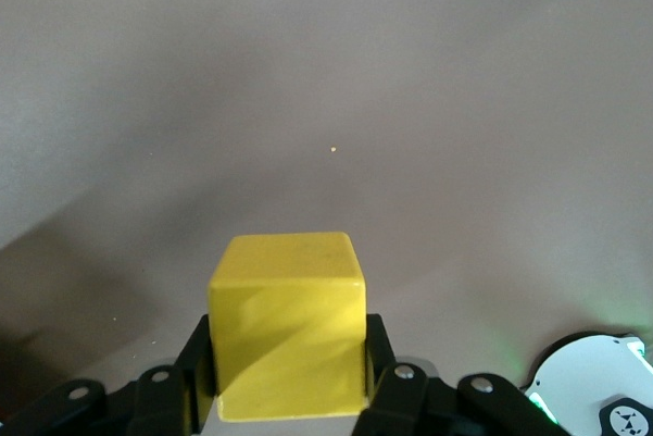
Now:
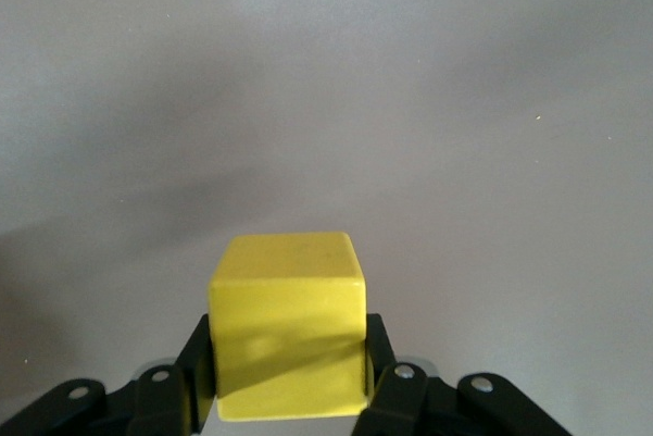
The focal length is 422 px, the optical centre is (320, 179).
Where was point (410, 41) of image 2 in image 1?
out of view
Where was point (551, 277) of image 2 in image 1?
[595, 91]
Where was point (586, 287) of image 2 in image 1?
[636, 88]
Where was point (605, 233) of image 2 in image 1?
[640, 22]
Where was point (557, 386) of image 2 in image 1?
[636, 198]
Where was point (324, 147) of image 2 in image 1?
[322, 40]
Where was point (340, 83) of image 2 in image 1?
out of view
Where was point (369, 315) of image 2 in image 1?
on the gripper
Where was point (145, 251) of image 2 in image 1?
[200, 201]
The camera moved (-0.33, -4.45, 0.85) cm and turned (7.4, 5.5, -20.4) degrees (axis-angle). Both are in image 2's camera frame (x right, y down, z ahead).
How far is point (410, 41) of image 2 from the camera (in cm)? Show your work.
In image 1: out of view, so can't triangulate
Depth by eye: about 35.4 cm
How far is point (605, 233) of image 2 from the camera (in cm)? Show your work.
In image 1: (640, 22)
Lens distortion: small
With the camera's turn undone = (640, 22) rotated by (-7.4, -5.5, 20.4) degrees = (597, 191)
Parallax in y = 191 - 233 = -42 px
Pixels from centre = 191 - 179 = 12 px
Depth = (focal length * move down - pixels from centre * move ahead) / parallax = (422 * (-4.45) - 12 * 0.85) / (-42) = (-1877.9 - 10.2) / (-42) = -1888.1 / (-42) = 45.0 cm
